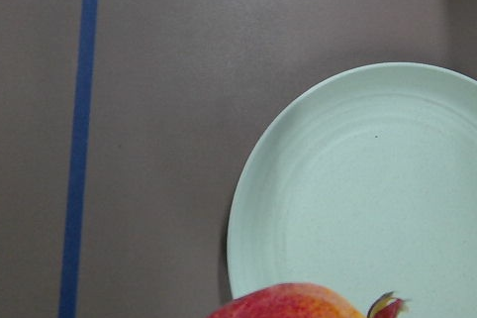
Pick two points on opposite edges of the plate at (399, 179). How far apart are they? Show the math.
Physical size ≈ 14.5 cm
Edges: (392, 289), (461, 76)
Size in pixels = √((461 − 392)² + (289 − 76)²) = 224 px
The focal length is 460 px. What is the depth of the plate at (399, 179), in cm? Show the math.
Depth = focal length × physical size / size in pixels = 460 × 14.5 / 224 = 29.8 cm
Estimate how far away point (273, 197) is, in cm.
27.8
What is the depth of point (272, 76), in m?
0.289
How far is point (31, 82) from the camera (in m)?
0.267
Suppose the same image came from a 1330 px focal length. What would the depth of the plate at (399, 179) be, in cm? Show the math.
Depth = focal length × physical size / size in pixels = 1330 × 14.5 / 224 = 86.1 cm
